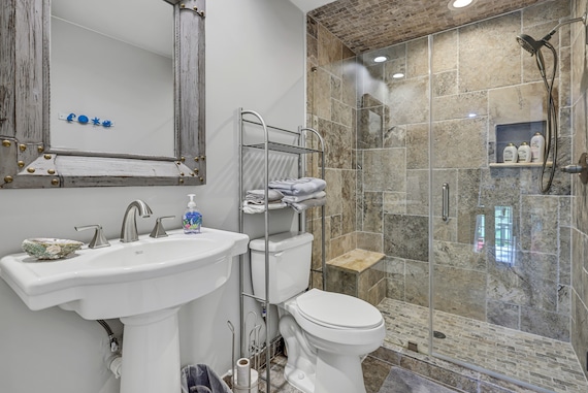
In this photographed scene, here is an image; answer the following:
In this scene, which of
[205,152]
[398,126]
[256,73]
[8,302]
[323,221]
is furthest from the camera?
[398,126]

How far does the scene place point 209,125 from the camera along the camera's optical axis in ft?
4.51

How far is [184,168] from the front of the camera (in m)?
1.26

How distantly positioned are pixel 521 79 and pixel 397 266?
1.58 m

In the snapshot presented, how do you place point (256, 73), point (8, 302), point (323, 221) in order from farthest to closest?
point (323, 221), point (256, 73), point (8, 302)

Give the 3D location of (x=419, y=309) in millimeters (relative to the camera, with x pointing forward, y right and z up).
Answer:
(2171, 962, -867)

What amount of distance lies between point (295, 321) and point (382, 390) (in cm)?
58

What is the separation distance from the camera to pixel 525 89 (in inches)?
71.1

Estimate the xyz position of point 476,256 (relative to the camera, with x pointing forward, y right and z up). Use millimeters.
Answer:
(2013, 1307, -426)

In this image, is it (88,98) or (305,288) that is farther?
(305,288)

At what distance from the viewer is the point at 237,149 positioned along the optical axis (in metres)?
1.51

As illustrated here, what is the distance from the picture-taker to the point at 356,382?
1.39 metres

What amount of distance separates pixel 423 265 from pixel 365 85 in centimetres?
155

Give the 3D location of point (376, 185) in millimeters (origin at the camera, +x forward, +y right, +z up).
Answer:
(2396, 705, 101)

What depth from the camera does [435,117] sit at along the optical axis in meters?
2.10

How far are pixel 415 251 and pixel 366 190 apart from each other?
0.62m

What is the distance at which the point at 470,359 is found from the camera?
5.52 ft

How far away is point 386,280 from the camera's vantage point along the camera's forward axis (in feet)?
7.73

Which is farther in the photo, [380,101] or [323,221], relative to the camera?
[380,101]

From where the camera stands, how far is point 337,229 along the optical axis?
228 cm

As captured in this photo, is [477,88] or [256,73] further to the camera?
[477,88]

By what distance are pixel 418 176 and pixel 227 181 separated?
1525 millimetres

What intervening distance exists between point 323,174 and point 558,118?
4.92 feet
